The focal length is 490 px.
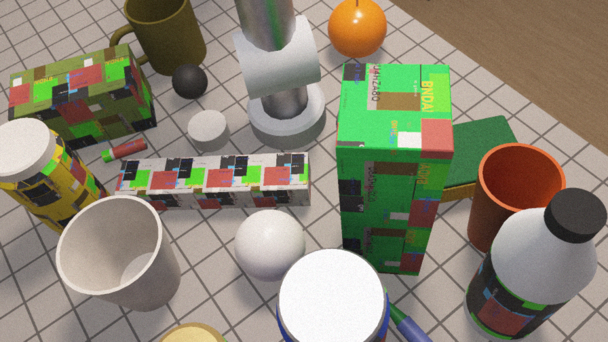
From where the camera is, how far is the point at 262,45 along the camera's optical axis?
1.488ft

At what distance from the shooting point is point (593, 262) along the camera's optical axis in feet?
1.017

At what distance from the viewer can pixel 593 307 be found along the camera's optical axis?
1.421 ft

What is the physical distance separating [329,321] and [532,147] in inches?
8.89

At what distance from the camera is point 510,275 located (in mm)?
323

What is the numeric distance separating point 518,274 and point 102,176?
444 mm

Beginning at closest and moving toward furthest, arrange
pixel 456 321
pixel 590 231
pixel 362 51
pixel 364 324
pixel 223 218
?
pixel 590 231 < pixel 364 324 < pixel 456 321 < pixel 223 218 < pixel 362 51

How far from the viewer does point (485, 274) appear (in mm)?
366

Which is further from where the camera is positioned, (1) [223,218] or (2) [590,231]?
(1) [223,218]

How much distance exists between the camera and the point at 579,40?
1.795 metres

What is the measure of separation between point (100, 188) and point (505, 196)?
1.318 feet

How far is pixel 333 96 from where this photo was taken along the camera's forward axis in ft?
1.935

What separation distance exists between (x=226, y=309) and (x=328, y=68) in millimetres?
317

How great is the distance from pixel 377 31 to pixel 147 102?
11.08 inches

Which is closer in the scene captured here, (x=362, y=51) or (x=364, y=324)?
(x=364, y=324)

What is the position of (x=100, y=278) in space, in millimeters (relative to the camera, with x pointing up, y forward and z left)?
(-99, 452, 188)

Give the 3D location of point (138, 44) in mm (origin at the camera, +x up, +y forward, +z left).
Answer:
(173, 672, 226)

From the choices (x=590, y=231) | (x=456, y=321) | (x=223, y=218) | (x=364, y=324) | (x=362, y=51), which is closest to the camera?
(x=590, y=231)

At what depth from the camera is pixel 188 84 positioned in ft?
1.889

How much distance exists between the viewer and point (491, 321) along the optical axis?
1.288ft

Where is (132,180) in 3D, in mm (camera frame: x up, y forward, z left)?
(-10, 508, 177)

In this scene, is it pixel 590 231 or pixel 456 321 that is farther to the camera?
pixel 456 321

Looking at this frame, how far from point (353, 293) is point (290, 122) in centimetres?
25.6
